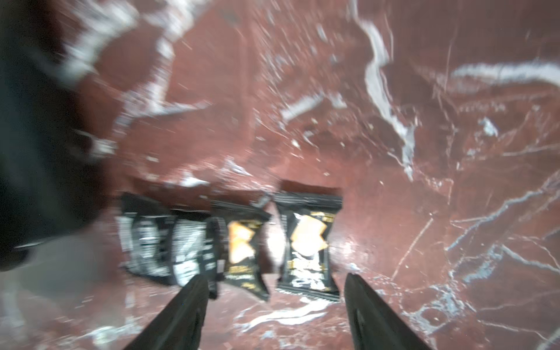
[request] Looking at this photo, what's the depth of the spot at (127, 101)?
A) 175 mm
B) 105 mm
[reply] A
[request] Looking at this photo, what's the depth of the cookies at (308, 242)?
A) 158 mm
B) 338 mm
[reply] A
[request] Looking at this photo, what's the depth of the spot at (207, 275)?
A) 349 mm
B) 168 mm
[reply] B
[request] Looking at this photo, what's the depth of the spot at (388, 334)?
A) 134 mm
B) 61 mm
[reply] B
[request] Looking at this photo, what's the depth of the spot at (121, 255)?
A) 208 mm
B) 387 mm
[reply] A
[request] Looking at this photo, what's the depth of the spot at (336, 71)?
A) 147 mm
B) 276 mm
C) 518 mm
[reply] A
